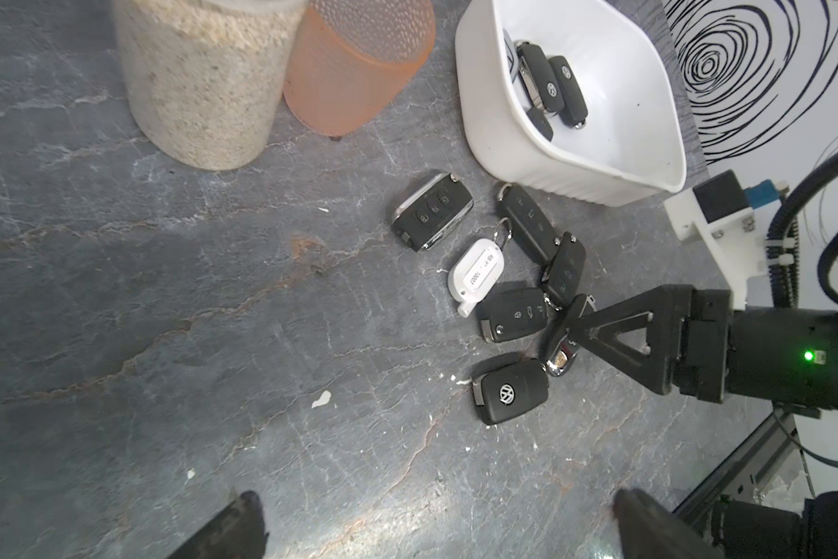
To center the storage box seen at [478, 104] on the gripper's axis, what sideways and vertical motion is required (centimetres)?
To line the gripper up with the storage box seen at [478, 104] in its own frame, it should move 2.9 cm right and 8.2 cm up.
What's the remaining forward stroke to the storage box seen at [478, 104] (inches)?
The storage box seen at [478, 104] is 9.2 in ahead.
